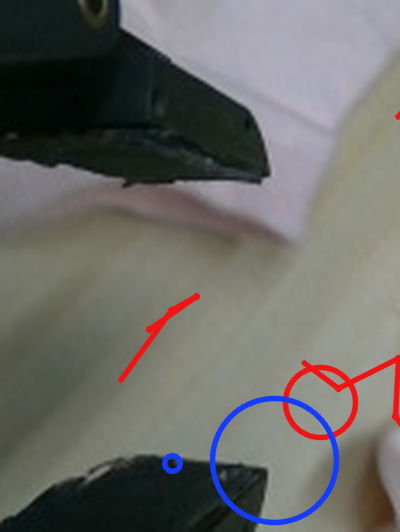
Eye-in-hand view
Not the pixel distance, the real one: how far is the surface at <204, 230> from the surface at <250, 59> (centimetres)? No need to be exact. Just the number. 4
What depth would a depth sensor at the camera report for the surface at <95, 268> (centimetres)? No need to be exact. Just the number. 14
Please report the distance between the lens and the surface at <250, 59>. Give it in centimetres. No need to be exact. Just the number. 16
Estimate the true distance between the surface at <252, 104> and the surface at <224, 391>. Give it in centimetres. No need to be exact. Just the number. 6
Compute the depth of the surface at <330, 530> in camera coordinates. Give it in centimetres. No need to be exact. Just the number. 15
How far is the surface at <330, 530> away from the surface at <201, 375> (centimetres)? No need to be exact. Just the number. 4
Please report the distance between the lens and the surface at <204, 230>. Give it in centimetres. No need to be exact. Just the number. 15
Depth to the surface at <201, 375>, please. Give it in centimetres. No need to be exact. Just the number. 15
